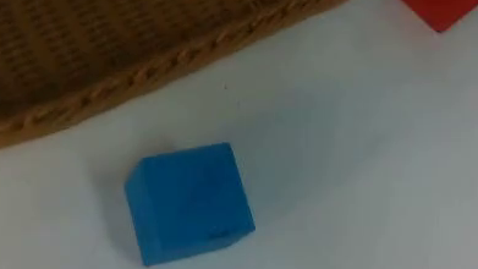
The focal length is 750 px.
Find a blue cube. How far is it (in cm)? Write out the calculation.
Pixel: (186, 195)
Endpoints: (132, 215), (243, 188)
Span in the image = √((243 - 132)² + (215 - 188)²) = 114 px
Actual span ≈ 6.1 cm
Distance from the camera = focal length × actual span / span in the image = 750 × 6.1 / 114 = 40.1 cm
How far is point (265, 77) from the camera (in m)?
0.462
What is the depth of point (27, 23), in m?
0.424
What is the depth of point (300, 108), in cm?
46.0
